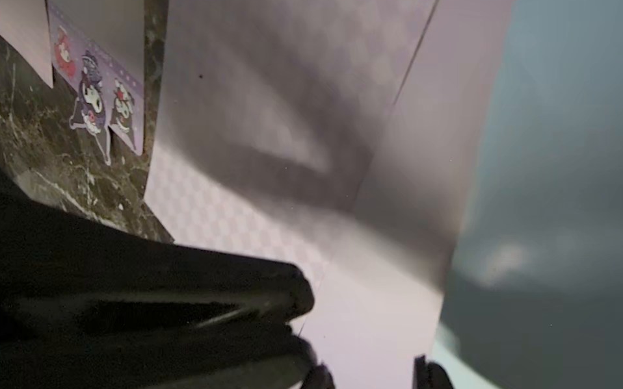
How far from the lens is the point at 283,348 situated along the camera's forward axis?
9.6cm

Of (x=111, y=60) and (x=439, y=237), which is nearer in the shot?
(x=439, y=237)

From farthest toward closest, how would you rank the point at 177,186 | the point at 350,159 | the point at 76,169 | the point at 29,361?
the point at 76,169
the point at 177,186
the point at 350,159
the point at 29,361

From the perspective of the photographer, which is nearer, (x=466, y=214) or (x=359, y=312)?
(x=466, y=214)

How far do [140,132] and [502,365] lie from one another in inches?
6.54

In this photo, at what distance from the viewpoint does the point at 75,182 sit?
0.947 ft

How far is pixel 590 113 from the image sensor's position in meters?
0.070

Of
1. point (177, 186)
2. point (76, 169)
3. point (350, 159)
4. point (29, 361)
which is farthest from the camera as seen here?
point (76, 169)

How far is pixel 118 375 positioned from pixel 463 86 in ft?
0.267

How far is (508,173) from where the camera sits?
8.5 centimetres

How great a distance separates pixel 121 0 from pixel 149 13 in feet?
0.069

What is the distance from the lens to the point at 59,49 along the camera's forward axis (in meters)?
0.239

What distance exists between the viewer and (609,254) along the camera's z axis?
0.076 m

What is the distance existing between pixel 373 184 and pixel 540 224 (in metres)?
0.042

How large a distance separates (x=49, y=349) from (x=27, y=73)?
26.1 centimetres

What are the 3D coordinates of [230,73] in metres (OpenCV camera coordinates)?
(-0.025, -0.037, 0.141)

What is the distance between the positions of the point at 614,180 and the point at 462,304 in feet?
0.153

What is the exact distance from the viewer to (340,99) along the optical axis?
4.37 inches

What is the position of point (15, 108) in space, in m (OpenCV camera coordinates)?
(-0.206, -0.060, 0.336)

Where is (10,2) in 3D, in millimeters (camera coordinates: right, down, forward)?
(-176, -109, 273)

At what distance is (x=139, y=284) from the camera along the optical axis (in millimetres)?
96

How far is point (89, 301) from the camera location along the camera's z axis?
9.8 centimetres

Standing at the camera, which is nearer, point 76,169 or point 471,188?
point 471,188
